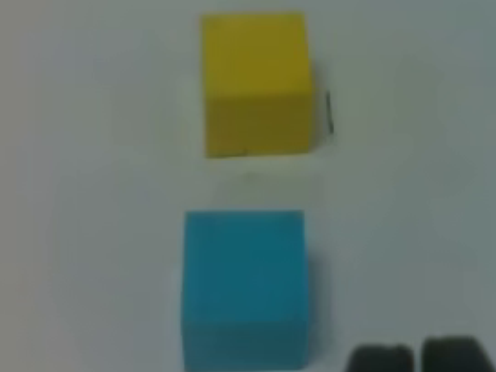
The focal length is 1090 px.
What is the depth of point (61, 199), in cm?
39.6
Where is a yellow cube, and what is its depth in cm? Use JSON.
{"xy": [259, 79], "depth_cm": 38.8}
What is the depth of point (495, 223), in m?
0.403
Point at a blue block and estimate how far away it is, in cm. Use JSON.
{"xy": [247, 270], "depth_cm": 34.3}
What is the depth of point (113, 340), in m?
0.364
